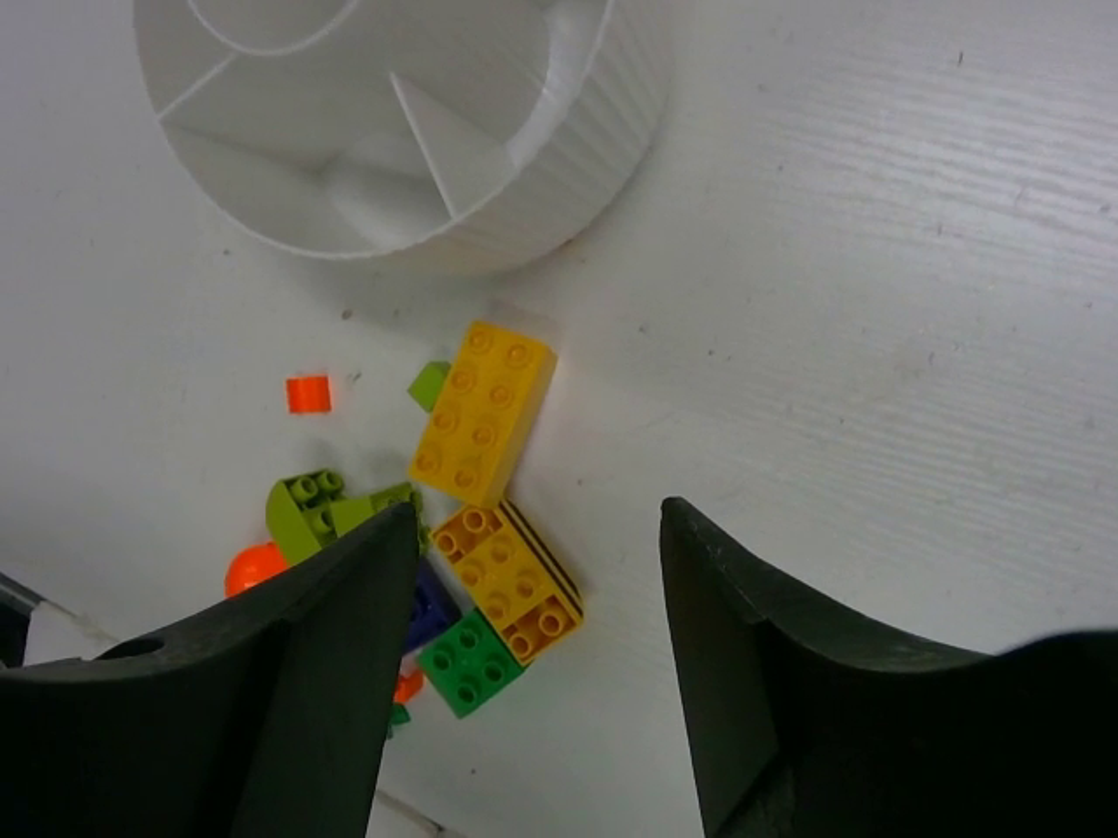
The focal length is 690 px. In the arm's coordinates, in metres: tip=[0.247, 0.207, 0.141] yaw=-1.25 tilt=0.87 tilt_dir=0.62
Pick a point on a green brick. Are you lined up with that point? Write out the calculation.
Green brick: at (467, 664)
Going straight down, the gripper lands at: (653, 457)
Gap right in the image ≈ -0.071 m
Gap up in the image ≈ -0.082 m
Image right, in the arm's axes = (cos(yaw), sin(yaw)) = (cos(-1.25), sin(-1.25)) = (0.315, -0.949)
Image up, in the arm's axes = (-sin(yaw), cos(yaw)) = (0.949, 0.315)
Move = gap right × image right + gap up × image up = -0.071 × (0.315, -0.949) + (-0.082) × (0.949, 0.315) = (-0.100, 0.042) m
New position = tip + move = (0.247, 0.207) + (-0.100, 0.042) = (0.147, 0.249) m
Distance to move = √((-0.100)² + 0.042²) = 0.108 m
Lined up (within 0.02 m)? 0.108 ≥ 0.02, so no
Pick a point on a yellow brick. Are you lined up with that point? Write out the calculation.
Yellow brick: at (498, 379)
Going straight down, the gripper lands at: (653, 457)
Gap right in the image ≈ -0.051 m
Gap up in the image ≈ 0.030 m
Image right, in the arm's axes = (cos(yaw), sin(yaw)) = (cos(-1.25), sin(-1.25)) = (0.315, -0.949)
Image up, in the arm's axes = (-sin(yaw), cos(yaw)) = (0.949, 0.315)
Move = gap right × image right + gap up × image up = -0.051 × (0.315, -0.949) + 0.030 × (0.949, 0.315) = (0.012, 0.058) m
New position = tip + move = (0.247, 0.207) + (0.012, 0.058) = (0.259, 0.265) m
Distance to move = √(0.012² + 0.058²) = 0.059 m
Lined up (within 0.02 m)? 0.059 ≥ 0.02, so no
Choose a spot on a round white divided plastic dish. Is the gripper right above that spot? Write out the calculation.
Round white divided plastic dish: at (448, 138)
Going straight down, the gripper lands at: (653, 457)
Gap right in the image ≈ -0.033 m
Gap up in the image ≈ 0.092 m
Image right, in the arm's axes = (cos(yaw), sin(yaw)) = (cos(-1.25), sin(-1.25)) = (0.315, -0.949)
Image up, in the arm's axes = (-sin(yaw), cos(yaw)) = (0.949, 0.315)
Move = gap right × image right + gap up × image up = -0.033 × (0.315, -0.949) + 0.092 × (0.949, 0.315) = (0.077, 0.060) m
New position = tip + move = (0.247, 0.207) + (0.077, 0.060) = (0.324, 0.267) m
Distance to move = √(0.077² + 0.060²) = 0.098 m
Lined up (within 0.02 m)? 0.098 ≥ 0.02, so no
